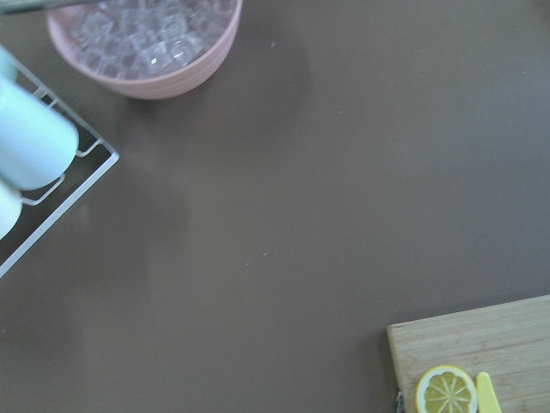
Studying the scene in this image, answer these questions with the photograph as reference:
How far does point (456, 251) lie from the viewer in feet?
1.41

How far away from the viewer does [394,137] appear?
18.11 inches

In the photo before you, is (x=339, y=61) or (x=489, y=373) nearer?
(x=489, y=373)

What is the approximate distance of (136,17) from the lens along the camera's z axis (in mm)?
429

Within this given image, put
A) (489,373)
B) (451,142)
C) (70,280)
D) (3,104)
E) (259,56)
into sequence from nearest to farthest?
(3,104), (489,373), (70,280), (451,142), (259,56)

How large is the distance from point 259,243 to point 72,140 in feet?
0.69

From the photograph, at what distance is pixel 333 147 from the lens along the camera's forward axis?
1.505ft

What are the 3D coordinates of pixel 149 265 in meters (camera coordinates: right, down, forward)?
(-0.135, 0.061, 0.432)

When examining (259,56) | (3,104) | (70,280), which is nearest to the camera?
(3,104)

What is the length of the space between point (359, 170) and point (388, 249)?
93 mm

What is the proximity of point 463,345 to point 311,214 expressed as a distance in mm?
199

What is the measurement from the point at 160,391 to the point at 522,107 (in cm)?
50.9

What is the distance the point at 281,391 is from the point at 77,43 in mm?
416

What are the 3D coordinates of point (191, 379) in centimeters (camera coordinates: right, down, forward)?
(-8.5, 17.2, 40.3)

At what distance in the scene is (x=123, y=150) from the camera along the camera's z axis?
1.520 ft

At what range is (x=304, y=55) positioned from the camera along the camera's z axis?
487 millimetres

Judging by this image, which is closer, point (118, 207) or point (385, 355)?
point (385, 355)

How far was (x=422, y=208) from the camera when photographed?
0.44 m

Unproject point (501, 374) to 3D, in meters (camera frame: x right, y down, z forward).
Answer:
(0.218, 0.160, 0.383)

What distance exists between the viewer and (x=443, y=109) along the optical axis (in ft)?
1.53

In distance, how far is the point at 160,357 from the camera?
409 mm

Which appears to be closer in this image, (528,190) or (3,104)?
(3,104)

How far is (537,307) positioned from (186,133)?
417 mm
